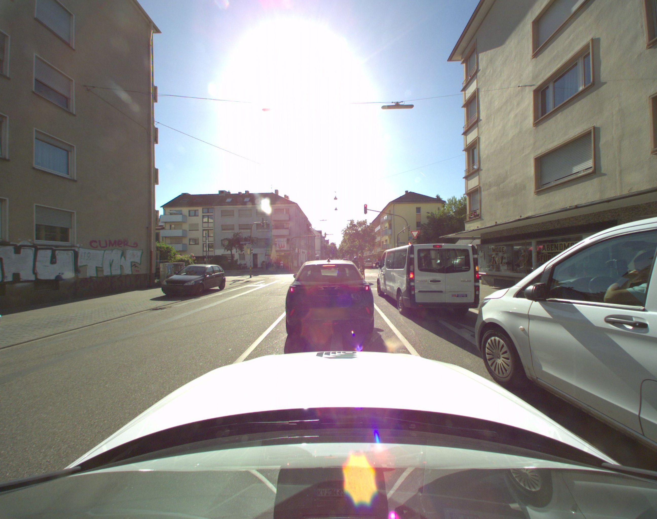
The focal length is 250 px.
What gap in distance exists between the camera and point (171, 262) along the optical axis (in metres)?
17.1

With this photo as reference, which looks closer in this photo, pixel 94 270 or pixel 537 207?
pixel 537 207

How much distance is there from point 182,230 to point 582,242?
5429 centimetres

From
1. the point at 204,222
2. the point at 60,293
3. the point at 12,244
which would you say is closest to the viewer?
the point at 12,244

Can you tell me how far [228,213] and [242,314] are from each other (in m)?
45.4

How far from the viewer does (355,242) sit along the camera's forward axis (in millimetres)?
60597

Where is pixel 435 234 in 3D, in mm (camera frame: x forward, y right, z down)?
(39965, 16626, -3801)

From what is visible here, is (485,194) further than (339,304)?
Yes

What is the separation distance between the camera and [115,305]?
896cm

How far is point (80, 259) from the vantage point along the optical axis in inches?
417

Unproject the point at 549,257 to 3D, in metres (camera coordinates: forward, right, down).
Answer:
(2.49, 2.20, 0.00)

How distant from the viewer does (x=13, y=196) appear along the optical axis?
8.35 m

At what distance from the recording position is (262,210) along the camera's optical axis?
47.6m

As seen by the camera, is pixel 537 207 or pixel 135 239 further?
pixel 135 239

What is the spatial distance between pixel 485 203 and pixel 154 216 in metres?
19.2

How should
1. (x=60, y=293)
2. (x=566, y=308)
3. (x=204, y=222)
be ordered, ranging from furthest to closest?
(x=204, y=222) > (x=60, y=293) > (x=566, y=308)

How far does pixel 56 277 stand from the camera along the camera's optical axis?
31.5 feet

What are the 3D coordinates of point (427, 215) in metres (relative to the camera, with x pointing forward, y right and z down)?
(46.78, 17.91, -8.05)

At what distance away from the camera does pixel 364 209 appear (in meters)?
22.2

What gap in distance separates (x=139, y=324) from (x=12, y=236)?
21.8ft

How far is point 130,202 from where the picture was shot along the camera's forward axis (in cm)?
1315

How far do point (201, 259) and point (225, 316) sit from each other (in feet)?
152

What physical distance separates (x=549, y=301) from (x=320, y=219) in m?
45.6
